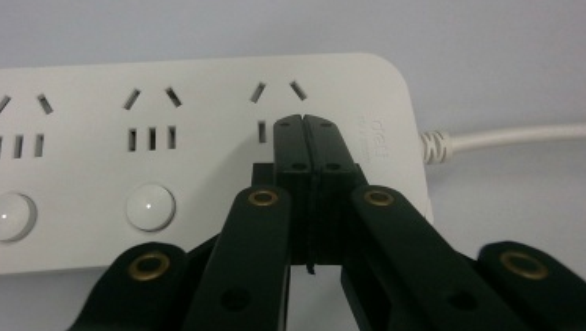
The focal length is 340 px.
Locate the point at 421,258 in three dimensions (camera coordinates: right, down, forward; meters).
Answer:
(0.022, 0.016, 0.059)

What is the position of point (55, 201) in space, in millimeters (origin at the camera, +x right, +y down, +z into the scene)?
(-73, 11, 102)

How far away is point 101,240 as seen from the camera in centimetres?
10.0

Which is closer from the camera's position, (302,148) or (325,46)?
(302,148)

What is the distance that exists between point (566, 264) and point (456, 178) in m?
0.054

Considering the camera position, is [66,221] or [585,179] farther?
[585,179]

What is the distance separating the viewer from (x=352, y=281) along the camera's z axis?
0.080 m

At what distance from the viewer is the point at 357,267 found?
0.250 ft

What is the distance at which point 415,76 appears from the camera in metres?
0.158

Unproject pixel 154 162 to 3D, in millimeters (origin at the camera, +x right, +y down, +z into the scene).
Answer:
(-45, -1, 108)

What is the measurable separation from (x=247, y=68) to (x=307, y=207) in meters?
0.061

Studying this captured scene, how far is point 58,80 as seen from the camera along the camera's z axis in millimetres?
112

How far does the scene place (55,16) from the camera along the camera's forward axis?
0.151 meters

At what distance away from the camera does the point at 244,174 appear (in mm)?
110

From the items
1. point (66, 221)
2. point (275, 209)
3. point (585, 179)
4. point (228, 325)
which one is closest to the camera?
point (228, 325)

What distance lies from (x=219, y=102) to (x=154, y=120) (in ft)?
0.073

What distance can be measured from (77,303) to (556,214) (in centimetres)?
19.3

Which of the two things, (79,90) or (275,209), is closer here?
(275,209)

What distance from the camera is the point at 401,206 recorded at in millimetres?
73

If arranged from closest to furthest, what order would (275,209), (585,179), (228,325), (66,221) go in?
(228,325) < (275,209) < (66,221) < (585,179)

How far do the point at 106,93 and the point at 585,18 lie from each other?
0.223 metres

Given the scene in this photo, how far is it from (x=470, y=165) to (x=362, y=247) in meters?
0.102

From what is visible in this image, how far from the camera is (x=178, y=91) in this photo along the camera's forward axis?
4.52 inches
